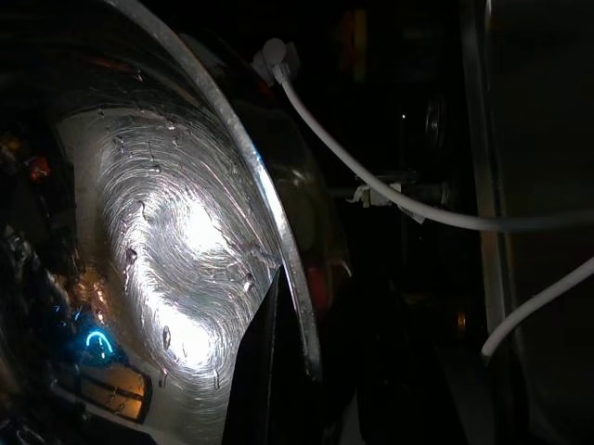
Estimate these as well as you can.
distance from camera to the surface at (14, 288) (meters):
0.165
the surface at (27, 353) observed depth (meters):
0.170
lens-to-surface at (100, 182) distance (meters):
0.146
lens-to-surface at (303, 259) distance (meters):
0.070
depth to the surface at (108, 148) (meters):
0.138
straight-line distance the surface at (303, 259) to the surface at (168, 401) (meters):
0.120
